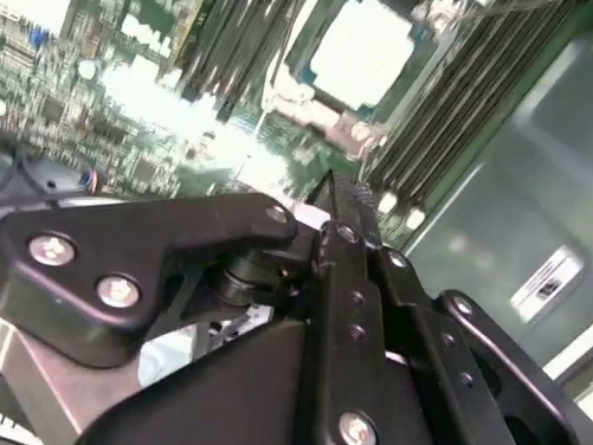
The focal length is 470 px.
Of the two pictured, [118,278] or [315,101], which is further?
[315,101]

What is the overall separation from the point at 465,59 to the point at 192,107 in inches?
5.98

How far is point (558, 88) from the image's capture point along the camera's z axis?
0.246 meters

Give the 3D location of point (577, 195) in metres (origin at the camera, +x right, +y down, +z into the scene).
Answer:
(0.118, -0.011, 0.193)

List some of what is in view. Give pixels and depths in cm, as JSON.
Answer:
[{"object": "cpu", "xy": [361, 49], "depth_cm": 24.2}]

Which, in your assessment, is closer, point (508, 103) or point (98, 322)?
point (98, 322)

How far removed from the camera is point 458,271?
9.59 inches

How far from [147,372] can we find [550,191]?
8.57 inches

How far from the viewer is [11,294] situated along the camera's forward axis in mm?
69

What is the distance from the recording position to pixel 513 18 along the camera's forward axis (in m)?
0.240

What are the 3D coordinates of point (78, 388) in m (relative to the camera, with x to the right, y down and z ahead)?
(-0.031, 0.024, 0.068)

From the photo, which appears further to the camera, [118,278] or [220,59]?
[220,59]

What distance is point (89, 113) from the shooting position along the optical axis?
26.7cm

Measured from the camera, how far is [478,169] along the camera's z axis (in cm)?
27.2

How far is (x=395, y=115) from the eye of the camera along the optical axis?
264 millimetres

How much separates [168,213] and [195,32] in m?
0.179

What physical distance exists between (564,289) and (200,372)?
157 mm

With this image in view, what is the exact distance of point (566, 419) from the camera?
0.095 m
